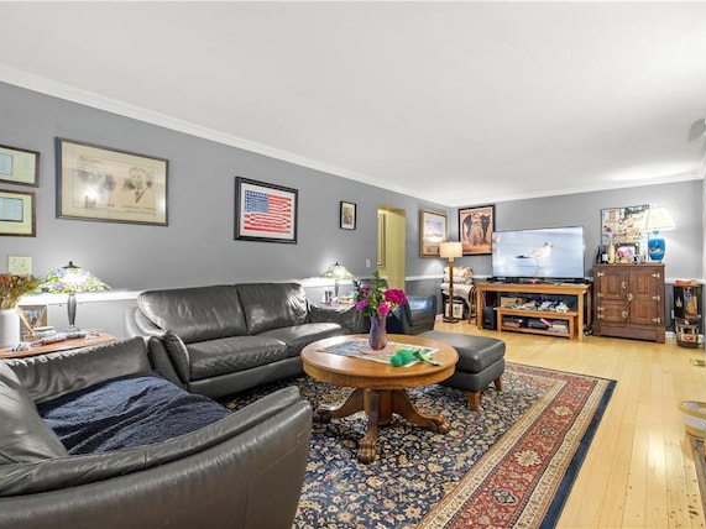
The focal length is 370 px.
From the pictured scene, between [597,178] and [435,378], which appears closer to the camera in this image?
[435,378]

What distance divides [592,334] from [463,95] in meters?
4.32

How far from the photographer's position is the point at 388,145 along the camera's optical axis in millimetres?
3827

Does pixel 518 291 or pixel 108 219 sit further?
pixel 518 291

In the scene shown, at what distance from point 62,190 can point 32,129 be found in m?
0.43

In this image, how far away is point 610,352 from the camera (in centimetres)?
421

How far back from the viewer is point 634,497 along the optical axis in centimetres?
164

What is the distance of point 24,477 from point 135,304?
264 centimetres

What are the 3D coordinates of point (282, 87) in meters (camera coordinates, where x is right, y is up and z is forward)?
(-0.50, 1.26, 2.61)

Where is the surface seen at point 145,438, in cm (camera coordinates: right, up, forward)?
(-73, -61, 132)

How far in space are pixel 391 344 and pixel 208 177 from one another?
7.84 ft

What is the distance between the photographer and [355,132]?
137 inches

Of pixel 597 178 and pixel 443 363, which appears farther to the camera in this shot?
pixel 597 178

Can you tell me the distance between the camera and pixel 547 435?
2.22m

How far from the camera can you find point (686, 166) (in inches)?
175

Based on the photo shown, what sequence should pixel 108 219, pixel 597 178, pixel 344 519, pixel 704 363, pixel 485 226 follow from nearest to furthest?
1. pixel 344 519
2. pixel 108 219
3. pixel 704 363
4. pixel 597 178
5. pixel 485 226

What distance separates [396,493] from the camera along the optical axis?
1.69 m

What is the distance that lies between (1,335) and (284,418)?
2.20 meters

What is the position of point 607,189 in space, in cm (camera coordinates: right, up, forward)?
(392, 115, 550)

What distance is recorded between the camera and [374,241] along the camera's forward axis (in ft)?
17.8

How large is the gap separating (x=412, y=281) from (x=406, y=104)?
3750mm

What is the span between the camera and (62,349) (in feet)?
7.27

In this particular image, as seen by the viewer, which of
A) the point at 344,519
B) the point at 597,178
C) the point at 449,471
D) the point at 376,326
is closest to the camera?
the point at 344,519
